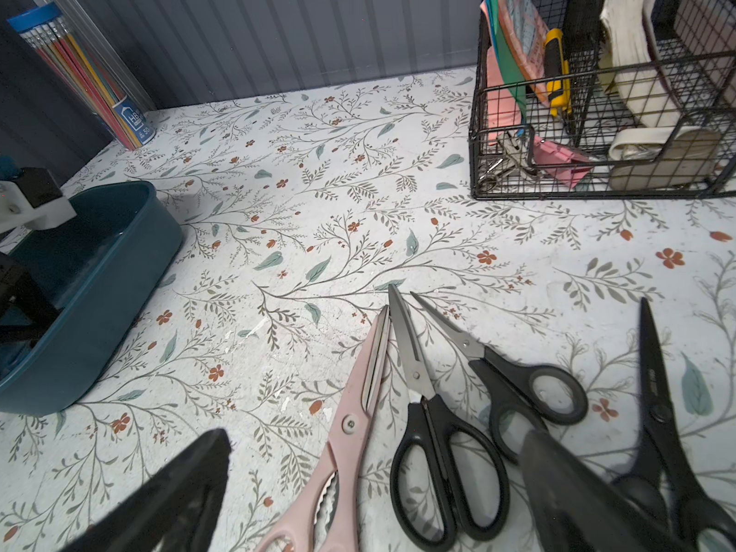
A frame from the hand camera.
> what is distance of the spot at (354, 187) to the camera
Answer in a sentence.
From the viewpoint of this photo, the spot at (354, 187) is 0.376 metres away.
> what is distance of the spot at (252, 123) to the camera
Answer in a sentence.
From the viewpoint of this photo, the spot at (252, 123) is 0.550 metres away.
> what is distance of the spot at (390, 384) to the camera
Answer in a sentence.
From the viewpoint of this photo, the spot at (390, 384) is 0.235 metres away.
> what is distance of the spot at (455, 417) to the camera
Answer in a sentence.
From the viewpoint of this photo, the spot at (455, 417) is 0.203 metres away.
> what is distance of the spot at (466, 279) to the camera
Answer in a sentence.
From the viewpoint of this photo, the spot at (466, 279) is 0.266 metres away.
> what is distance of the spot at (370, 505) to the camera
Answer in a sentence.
From the viewpoint of this photo, the spot at (370, 505) is 0.198 metres away.
